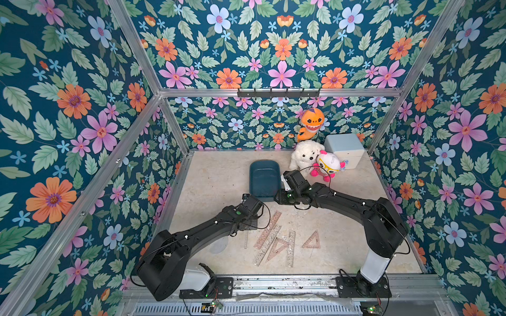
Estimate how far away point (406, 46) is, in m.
0.809
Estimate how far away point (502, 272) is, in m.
0.569
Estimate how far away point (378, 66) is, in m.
0.873
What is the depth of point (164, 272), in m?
0.420
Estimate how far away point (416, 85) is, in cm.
88.9
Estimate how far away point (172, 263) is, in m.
0.419
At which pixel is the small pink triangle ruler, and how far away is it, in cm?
(307, 245), 86.1 cm
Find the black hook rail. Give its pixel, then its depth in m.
(255, 93), 0.935 m
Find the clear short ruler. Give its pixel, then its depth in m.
(291, 249), 0.847 m
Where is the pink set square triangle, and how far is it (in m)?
(273, 252), 0.841 m
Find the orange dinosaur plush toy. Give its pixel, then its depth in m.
(312, 119), 0.980 m
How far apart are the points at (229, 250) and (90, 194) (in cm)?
53.5
